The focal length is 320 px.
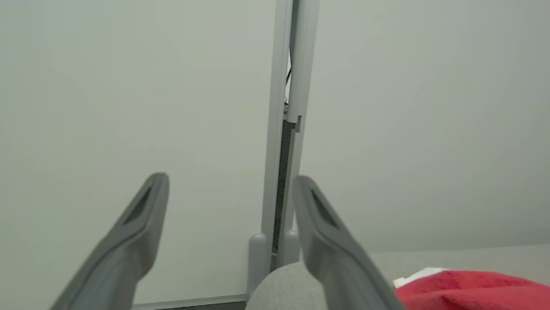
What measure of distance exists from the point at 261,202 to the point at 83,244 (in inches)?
14.72

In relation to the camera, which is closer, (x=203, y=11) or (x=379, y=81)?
(x=203, y=11)

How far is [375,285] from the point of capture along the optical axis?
72mm

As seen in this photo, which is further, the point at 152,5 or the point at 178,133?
the point at 178,133

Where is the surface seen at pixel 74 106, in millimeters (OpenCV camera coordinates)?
(-345, -84, 503)

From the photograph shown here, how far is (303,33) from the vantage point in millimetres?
583

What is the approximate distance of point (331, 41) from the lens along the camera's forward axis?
60.4 centimetres

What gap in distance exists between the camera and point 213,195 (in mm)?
629

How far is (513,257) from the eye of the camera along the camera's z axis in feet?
1.525

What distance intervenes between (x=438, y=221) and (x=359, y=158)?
0.300 m

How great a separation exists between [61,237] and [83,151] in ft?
0.612

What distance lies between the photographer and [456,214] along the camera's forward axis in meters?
0.835

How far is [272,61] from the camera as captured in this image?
58.3cm

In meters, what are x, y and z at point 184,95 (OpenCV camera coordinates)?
(-0.163, -0.108, 0.554)

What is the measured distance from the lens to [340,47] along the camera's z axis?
2.008 feet

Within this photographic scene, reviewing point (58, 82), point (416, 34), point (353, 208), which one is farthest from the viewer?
point (353, 208)

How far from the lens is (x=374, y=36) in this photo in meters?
0.624

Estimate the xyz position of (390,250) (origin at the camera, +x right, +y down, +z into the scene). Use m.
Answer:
(0.287, 0.240, 0.815)

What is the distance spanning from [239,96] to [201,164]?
14.9 centimetres

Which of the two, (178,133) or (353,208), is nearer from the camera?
(178,133)

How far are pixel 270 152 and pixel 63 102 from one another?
1.266 ft

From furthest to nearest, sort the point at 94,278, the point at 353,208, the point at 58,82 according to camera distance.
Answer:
the point at 353,208
the point at 58,82
the point at 94,278

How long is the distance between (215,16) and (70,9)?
0.757 ft
